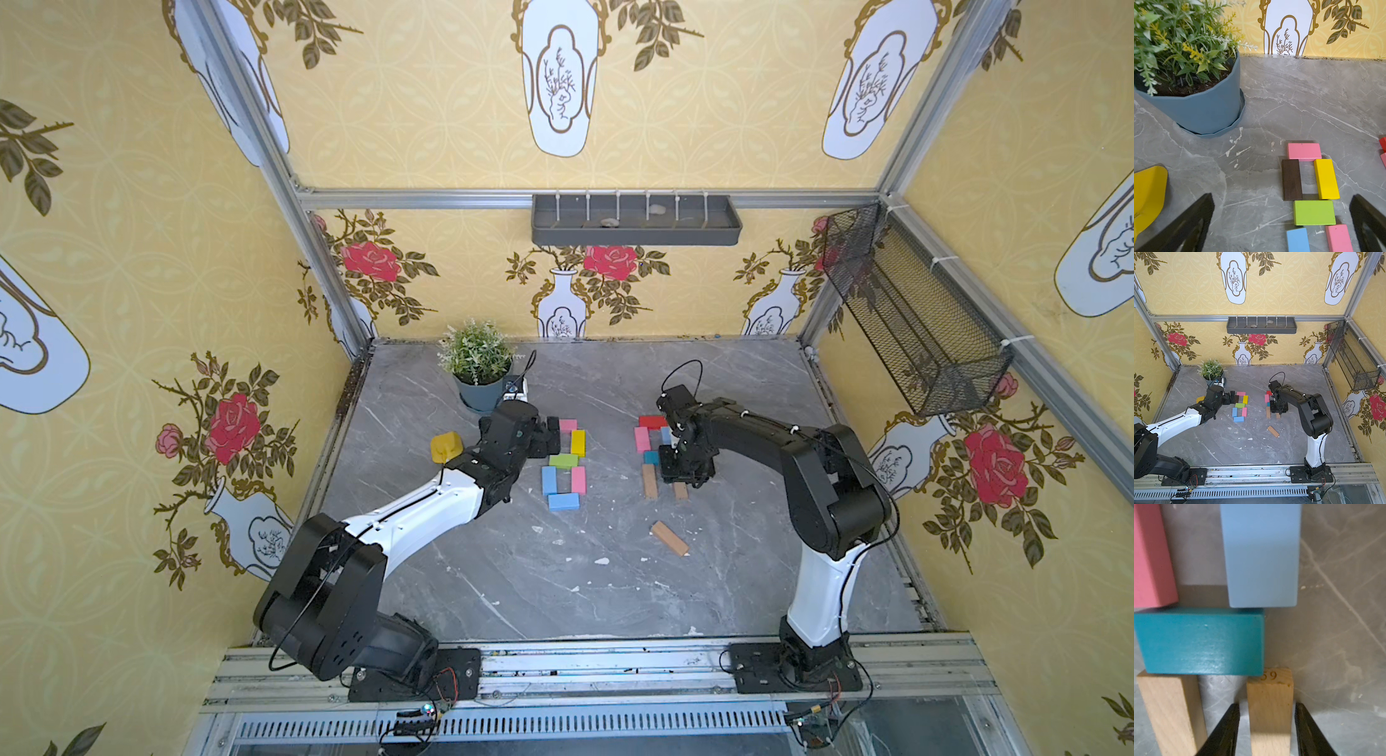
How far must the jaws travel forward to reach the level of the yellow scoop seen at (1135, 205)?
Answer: 5.5 cm.
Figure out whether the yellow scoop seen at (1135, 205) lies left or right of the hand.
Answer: Left.
